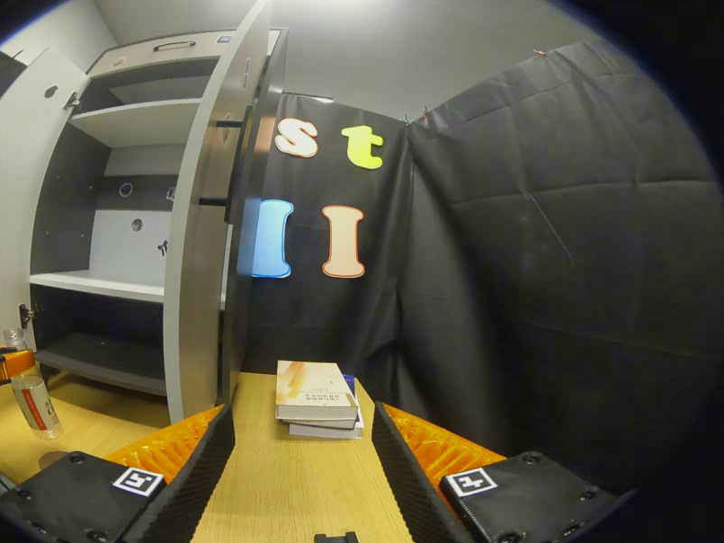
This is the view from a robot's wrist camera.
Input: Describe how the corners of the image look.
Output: The corners are darkened and cut off by a rounded, wide-angle lens edge.
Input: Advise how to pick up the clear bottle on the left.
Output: Grip it gently around its body and keep it upright so that it doesn't tip over.
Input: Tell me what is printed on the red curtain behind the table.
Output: The curtain is black, not red.
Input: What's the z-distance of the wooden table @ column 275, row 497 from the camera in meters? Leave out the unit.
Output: 0.321
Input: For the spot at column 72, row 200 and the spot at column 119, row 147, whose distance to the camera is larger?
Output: spot at column 119, row 147
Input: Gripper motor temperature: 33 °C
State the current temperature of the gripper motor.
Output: 33 °C
